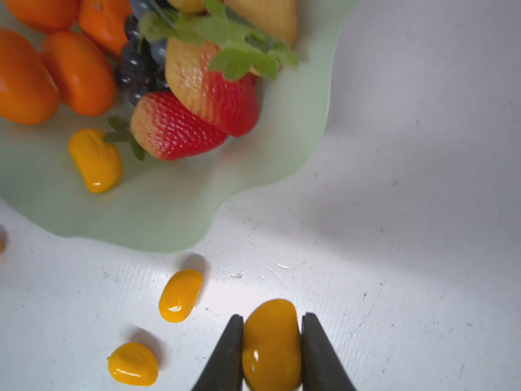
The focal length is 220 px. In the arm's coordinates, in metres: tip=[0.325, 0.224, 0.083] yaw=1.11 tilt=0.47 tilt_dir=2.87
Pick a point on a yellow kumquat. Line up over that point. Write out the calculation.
Yellow kumquat: at (271, 349)
Going straight down, the gripper lands at: (262, 325)
Error right in the picture ~ 0.003 m
Error up in the picture ~ 0.001 m
Picture right, in the arm's axes = (cos(yaw), sin(yaw)) = (cos(1.11), sin(1.11)) = (0.445, 0.896)
Picture up, in the arm's axes = (-sin(yaw), cos(yaw)) = (-0.896, 0.445)
Move = error right * picture right + error up * picture up = 0.003 * (0.445, 0.896) + 0.001 * (-0.896, 0.445) = (0.000, 0.003) m
Goal = tip + move = (0.325, 0.224) + (0.000, 0.003) = (0.325, 0.227) m
Distance to move = sqrt(0.000**2 + 0.003**2) = 0.003 m
Already lined up (within 0.02 m)? 0.003 < 0.02, so yes
